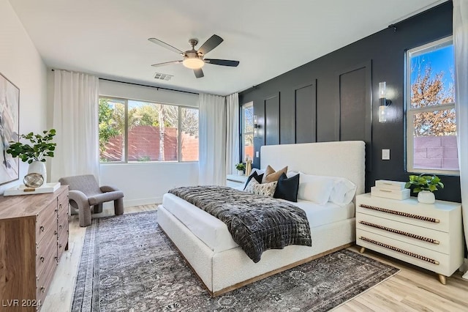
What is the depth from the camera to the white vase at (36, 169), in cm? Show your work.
Edge pixels: (43, 161), (43, 184)
Actual size across the view ≈ 24.8 cm
Size in pixels = 184 - 161 = 23 px
Focal length ≈ 220 px
Distance from the camera = focal length · actual size / size in pixels = 220 · 24.8 / 23 = 237.2 cm
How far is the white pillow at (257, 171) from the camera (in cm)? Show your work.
Edge pixels: (249, 173), (264, 173)
Actual size across the view ≈ 27.5 cm
Size in pixels = 264 - 249 = 15 px
Distance from the camera = focal length · actual size / size in pixels = 220 · 27.5 / 15 = 403.3 cm
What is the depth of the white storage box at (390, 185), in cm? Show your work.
Edge pixels: (375, 183), (405, 186)
Actual size across the view ≈ 34.9 cm
Size in pixels = √((405 - 375)² + (186 - 183)²) = 30 px
Distance from the camera = focal length · actual size / size in pixels = 220 · 34.9 / 30 = 255.9 cm
